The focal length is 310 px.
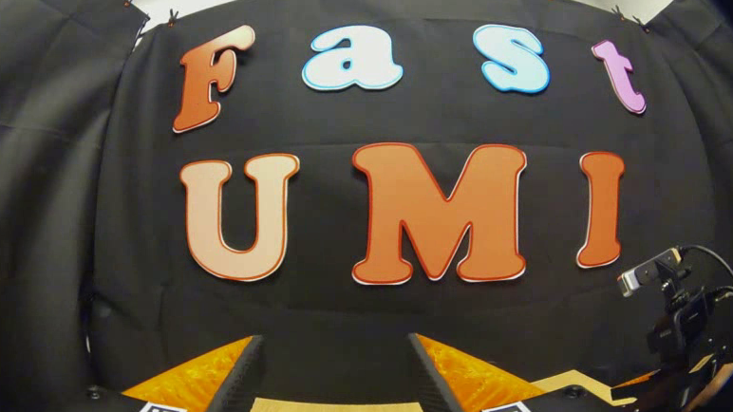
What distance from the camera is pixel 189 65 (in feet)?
2.695

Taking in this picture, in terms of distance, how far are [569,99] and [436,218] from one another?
0.534 m

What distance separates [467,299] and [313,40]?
2.929 ft

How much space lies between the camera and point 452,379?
0.107 m

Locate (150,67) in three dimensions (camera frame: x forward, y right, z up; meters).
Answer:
(0.805, -0.784, 0.594)

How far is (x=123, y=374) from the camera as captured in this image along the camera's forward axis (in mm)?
547

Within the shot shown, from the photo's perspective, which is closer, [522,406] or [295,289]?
[522,406]

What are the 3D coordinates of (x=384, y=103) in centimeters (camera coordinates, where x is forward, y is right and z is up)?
(69.5, 4.7, 28.2)

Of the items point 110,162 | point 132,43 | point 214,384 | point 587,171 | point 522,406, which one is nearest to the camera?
point 522,406

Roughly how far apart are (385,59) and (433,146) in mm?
312

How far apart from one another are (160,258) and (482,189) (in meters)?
0.867

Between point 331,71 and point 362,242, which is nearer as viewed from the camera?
point 362,242

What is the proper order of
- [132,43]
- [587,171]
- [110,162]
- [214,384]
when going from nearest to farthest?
[214,384]
[587,171]
[110,162]
[132,43]

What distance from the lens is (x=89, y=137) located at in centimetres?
63.1

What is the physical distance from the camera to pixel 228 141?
2.423 ft

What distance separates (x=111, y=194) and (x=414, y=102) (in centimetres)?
91.0

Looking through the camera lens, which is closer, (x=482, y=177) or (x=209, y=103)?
(x=482, y=177)

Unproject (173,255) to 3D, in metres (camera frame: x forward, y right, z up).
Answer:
(0.702, -0.526, -0.157)

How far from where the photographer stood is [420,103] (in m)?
0.682

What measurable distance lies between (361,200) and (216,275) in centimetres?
41.6

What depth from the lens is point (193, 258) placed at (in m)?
0.691

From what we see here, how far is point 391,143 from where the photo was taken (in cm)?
66.2

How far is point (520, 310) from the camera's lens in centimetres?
63.3
